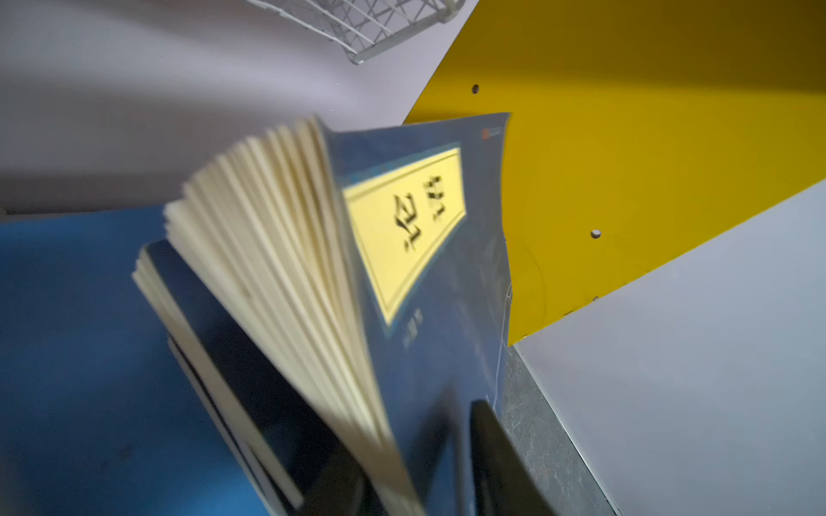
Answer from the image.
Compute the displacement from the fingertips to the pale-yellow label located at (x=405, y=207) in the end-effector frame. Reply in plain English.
The move that takes the tool tip to the pale-yellow label, in its own frame, is 0.3 cm to the left, 5.9 cm up and 2.6 cm forward.

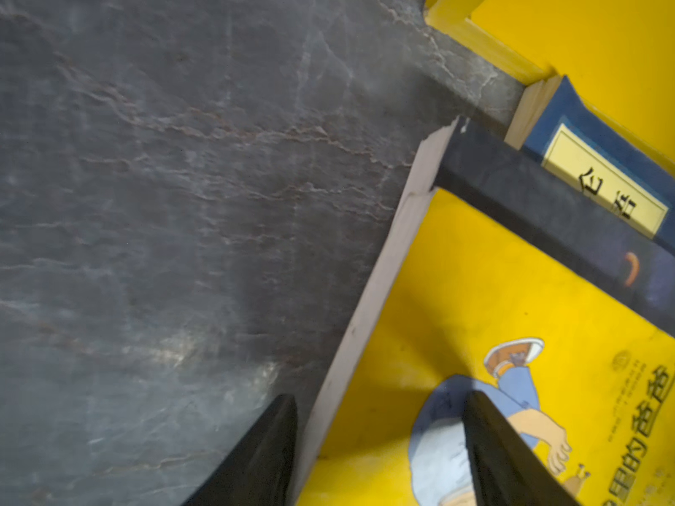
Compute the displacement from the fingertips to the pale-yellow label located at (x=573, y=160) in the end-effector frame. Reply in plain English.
The move that takes the tool tip to the pale-yellow label located at (x=573, y=160), in its own frame, is 8.8 cm to the right, 6.4 cm up and 6.5 cm forward.

